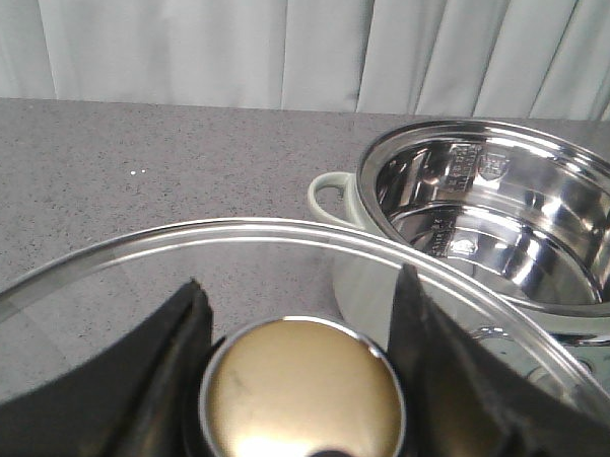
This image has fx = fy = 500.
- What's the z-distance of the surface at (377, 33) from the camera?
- Approx. 67.4 centimeters.
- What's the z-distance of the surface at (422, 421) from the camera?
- Approx. 9.9 centimeters.
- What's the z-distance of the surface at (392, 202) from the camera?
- Approx. 44.2 centimeters.
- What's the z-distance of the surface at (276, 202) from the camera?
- Approx. 57.0 centimeters.
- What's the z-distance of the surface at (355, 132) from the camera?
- Approx. 71.2 centimeters.
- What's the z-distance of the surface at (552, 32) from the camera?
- Approx. 70.3 centimeters.
